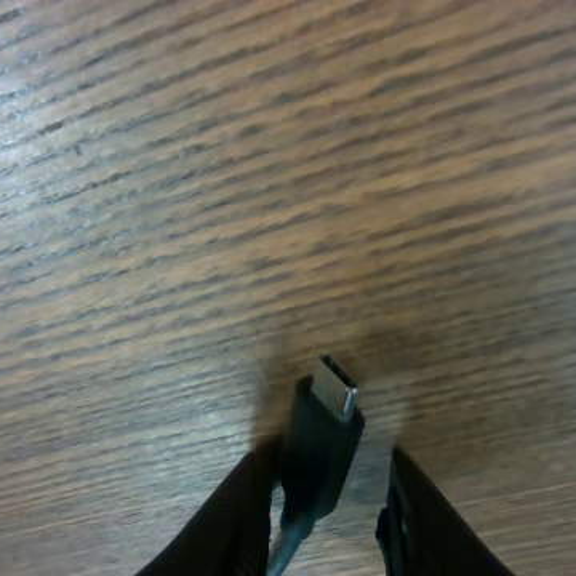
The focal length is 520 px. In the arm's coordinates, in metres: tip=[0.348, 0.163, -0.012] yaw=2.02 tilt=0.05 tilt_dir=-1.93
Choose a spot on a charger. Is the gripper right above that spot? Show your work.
Charger: pixel (324, 436)
Where the gripper would land: (326, 477)
Offset right in the image ≈ -0.001 m
Offset up in the image ≈ 0.013 m
Image right, in the arm's axes = (cos(yaw), sin(yaw)) = (cos(2.02), sin(2.02)) = (-0.434, 0.901)
Image up, in the arm's axes = (-sin(yaw), cos(yaw)) = (-0.901, -0.434)
Move = offset right × image right + offset up × image up = -0.001 × (-0.434, 0.901) + 0.013 × (-0.901, -0.434) = (-0.011, -0.007) m
Target = tip + move = (0.348, 0.163) + (-0.011, -0.007) = (0.337, 0.156) m
Distance to move = √((-0.011)² + (-0.007)²) = 0.013 m
Lined up (within 0.02 m)? 0.013 < 0.02, so yes
